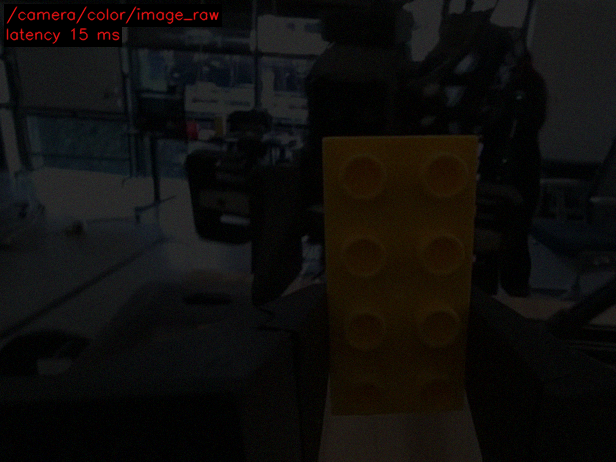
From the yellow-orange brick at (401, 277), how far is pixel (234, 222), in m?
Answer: Around 0.18 meters.
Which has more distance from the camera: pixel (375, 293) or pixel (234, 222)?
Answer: Pixel (234, 222) sits farther back.
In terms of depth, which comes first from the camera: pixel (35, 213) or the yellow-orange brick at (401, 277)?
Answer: It looks like the yellow-orange brick at (401, 277) is nearer.
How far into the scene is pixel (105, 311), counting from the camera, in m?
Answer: It's roughly 2.40 meters from the lens.
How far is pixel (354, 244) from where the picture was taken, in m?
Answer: That's 0.09 meters.
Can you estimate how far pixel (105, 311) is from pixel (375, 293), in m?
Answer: About 2.60 meters, straight-line.
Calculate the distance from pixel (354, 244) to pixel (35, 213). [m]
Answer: Best guess: 4.46 meters.
